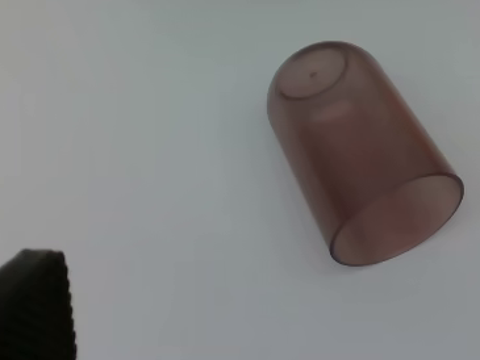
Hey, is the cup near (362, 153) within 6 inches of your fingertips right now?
No.

